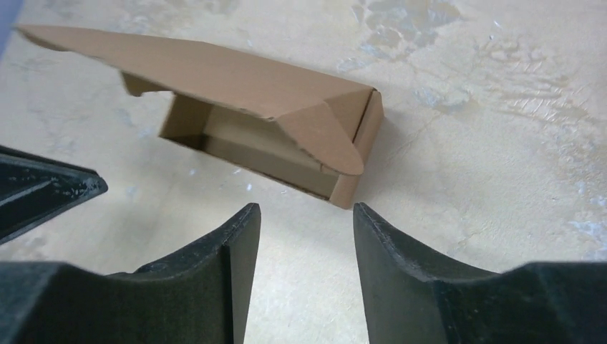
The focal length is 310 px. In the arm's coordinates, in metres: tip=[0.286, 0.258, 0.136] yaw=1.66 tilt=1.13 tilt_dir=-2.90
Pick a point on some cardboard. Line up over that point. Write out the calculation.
Cardboard: pixel (285, 120)
Spot straight below the gripper: (354, 224)
Offset right in the image ≈ 0.006 m (measured in the arm's xy plane; from this camera angle, the point appears left of the landing spot)
Offset up in the image ≈ 0.029 m
Image right, in the arm's axes = (cos(yaw), sin(yaw)) = (cos(1.66), sin(1.66)) = (-0.089, 0.996)
Image up, in the arm's axes = (-sin(yaw), cos(yaw)) = (-0.996, -0.089)
Move = offset right · image right + offset up · image up = 0.006 · (-0.089, 0.996) + 0.029 · (-0.996, -0.089) = (-0.029, 0.003) m
Goal = tip + move = (0.286, 0.258) + (-0.029, 0.003) = (0.257, 0.261) m
Length of the move = √((-0.029)² + 0.003²) = 0.029 m
Already lined up (within 0.02 m)? 0.029 ≥ 0.02, so no
